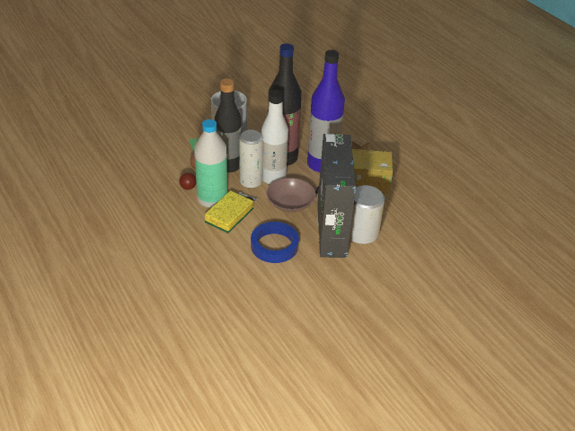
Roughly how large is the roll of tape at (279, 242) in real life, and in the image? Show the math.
Physical size ≈ 9.8 cm
Edges: (251, 242), (297, 242)
Apparent size = 297 − 251 = 46 px
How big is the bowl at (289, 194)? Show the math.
Physical size ≈ 11.0 cm
Edges: (266, 194), (314, 194)
Apparent size = 314 − 266 = 48 px
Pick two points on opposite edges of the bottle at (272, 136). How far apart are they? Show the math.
Physical size ≈ 5.2 cm
Edges: (263, 136), (287, 136)
Apparent size = 287 − 263 = 24 px
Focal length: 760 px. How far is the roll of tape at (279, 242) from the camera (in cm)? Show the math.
Distance = focal length × physical size / apparent size = 760 × 9.8 / 46 = 161.9 cm
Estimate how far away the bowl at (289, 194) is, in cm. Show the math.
Distance = focal length × physical size / apparent size = 760 × 11.0 / 48 = 174.2 cm
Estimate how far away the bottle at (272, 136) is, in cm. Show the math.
Distance = focal length × physical size / apparent size = 760 × 5.2 / 24 = 164.7 cm
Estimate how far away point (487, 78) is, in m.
2.158
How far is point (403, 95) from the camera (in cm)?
207.7
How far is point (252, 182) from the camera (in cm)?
174.6
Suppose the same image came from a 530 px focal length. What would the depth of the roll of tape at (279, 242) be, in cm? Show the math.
Distance = focal length × physical size / apparent size = 530 × 9.8 / 46 = 112.9 cm
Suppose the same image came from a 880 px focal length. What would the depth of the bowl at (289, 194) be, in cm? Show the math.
Distance = focal length × physical size / apparent size = 880 × 11.0 / 48 = 201.7 cm
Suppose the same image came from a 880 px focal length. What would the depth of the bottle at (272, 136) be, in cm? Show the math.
Distance = focal length × physical size / apparent size = 880 × 5.2 / 24 = 190.7 cm
